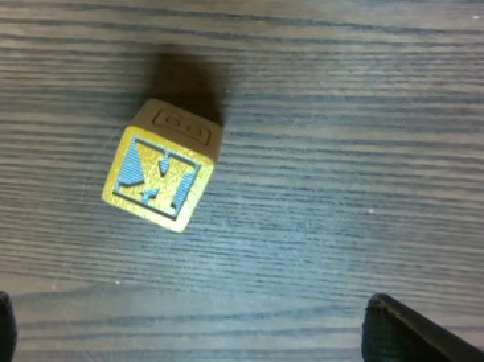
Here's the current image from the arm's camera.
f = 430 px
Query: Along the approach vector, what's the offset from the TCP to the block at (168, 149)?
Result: About 48 millimetres, forward only.
